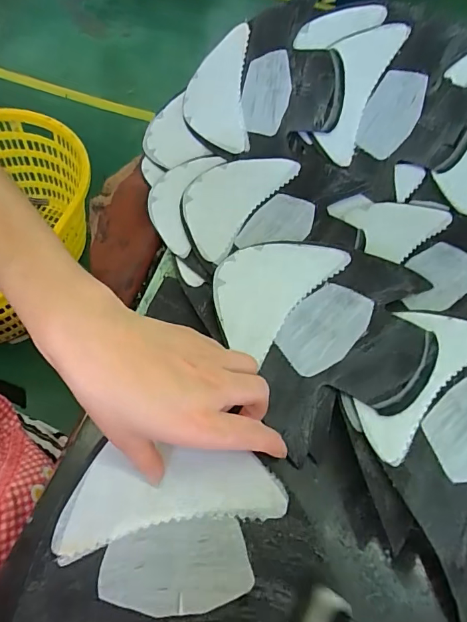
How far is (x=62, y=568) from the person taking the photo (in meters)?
0.282

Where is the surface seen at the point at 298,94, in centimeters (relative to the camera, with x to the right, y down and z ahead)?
(6.9, -23.7, 45.7)

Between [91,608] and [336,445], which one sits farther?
[336,445]

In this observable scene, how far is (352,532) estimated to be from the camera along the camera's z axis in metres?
0.315

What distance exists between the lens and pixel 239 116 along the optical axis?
0.467m

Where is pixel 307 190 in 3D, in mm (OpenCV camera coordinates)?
(75, -126, 444)

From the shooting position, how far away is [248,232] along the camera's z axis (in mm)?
412

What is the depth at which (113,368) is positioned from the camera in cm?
23.0

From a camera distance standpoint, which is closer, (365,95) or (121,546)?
(121,546)

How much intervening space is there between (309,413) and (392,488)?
0.223ft

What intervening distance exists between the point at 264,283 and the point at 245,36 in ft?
0.994

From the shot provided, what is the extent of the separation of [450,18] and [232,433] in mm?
460

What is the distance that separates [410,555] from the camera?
31.2 centimetres

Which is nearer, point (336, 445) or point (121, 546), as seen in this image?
point (121, 546)

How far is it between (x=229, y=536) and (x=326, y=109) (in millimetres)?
407

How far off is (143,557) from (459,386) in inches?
9.90

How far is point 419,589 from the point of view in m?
0.304

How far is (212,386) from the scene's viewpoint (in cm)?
26.0

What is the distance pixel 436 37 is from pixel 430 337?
1.041ft

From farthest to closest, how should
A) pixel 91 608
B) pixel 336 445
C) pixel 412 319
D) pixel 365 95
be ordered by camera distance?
pixel 365 95 > pixel 412 319 > pixel 336 445 > pixel 91 608

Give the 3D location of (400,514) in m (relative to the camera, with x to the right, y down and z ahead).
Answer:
(0.103, 0.125, 0.294)

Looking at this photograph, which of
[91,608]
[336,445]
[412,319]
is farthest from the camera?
[412,319]

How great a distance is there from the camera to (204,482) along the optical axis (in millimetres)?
311
